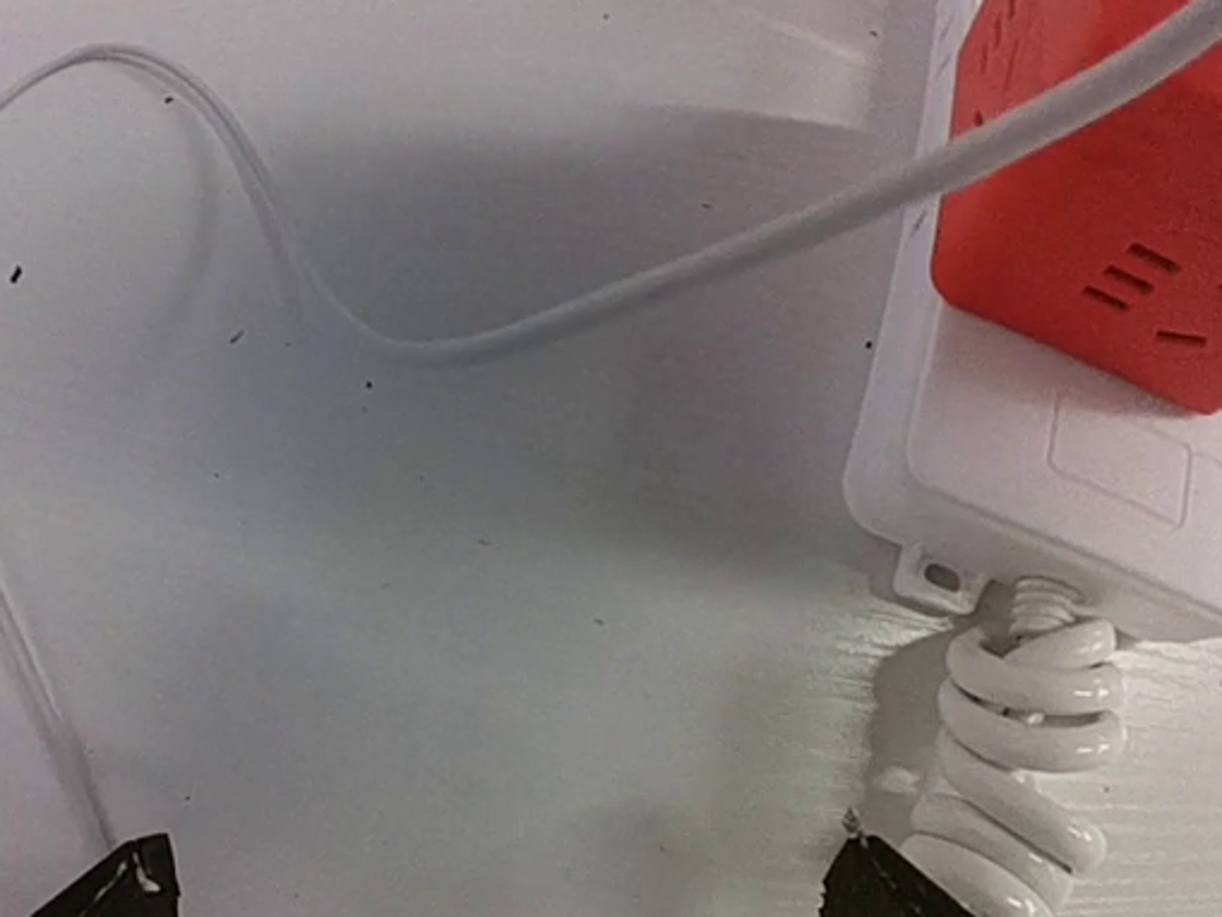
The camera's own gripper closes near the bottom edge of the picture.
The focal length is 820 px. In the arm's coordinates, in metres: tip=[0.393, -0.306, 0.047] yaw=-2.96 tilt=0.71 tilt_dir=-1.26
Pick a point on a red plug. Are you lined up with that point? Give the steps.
Red plug: pixel (1131, 246)
Spot straight below the gripper: (527, 847)
Error right in the picture ≈ 0.084 m
Error up in the picture ≈ 0.077 m
Picture right, in the arm's axes = (cos(yaw), sin(yaw)) = (cos(-2.96), sin(-2.96)) = (-0.984, -0.181)
Picture up, in the arm's axes = (-sin(yaw), cos(yaw)) = (0.181, -0.984)
Move = error right × picture right + error up × picture up = 0.084 × (-0.984, -0.181) + 0.077 × (0.181, -0.984) = (-0.069, -0.091) m
New position = tip + move = (0.393, -0.306) + (-0.069, -0.091) = (0.324, -0.397) m
Length of the move = √((-0.069)² + (-0.091)²) = 0.114 m
Lined up (within 0.02 m)? 0.114 ≥ 0.02, so no
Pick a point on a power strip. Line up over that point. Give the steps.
Power strip: pixel (1009, 462)
Spot straight below the gripper: (527, 847)
Error right in the picture ≈ 0.075 m
Error up in the picture ≈ 0.056 m
Picture right, in the arm's axes = (cos(yaw), sin(yaw)) = (cos(-2.96), sin(-2.96)) = (-0.984, -0.181)
Picture up, in the arm's axes = (-sin(yaw), cos(yaw)) = (0.181, -0.984)
Move = error right × picture right + error up × picture up = 0.075 × (-0.984, -0.181) + 0.056 × (0.181, -0.984) = (-0.064, -0.069) m
New position = tip + move = (0.393, -0.306) + (-0.064, -0.069) = (0.329, -0.375) m
Length of the move = √((-0.064)² + (-0.069)²) = 0.094 m
Lined up already (within 0.02 m)? 0.094 ≥ 0.02, so no
